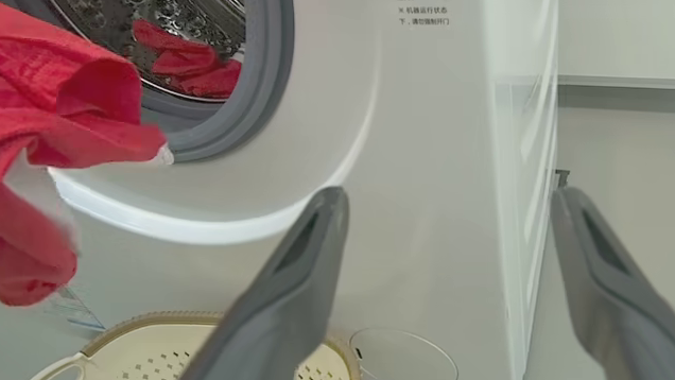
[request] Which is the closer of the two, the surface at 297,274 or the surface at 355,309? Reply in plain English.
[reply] For the surface at 297,274 versus the surface at 355,309, closer to the camera is the surface at 297,274.
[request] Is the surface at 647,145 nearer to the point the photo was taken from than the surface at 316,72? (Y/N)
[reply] N.
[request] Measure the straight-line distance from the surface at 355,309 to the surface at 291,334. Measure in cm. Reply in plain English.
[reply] As the crow flies, the surface at 355,309 to the surface at 291,334 is 40.1 cm.
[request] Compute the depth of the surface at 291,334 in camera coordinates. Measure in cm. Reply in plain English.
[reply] The surface at 291,334 is at a depth of 8.4 cm.
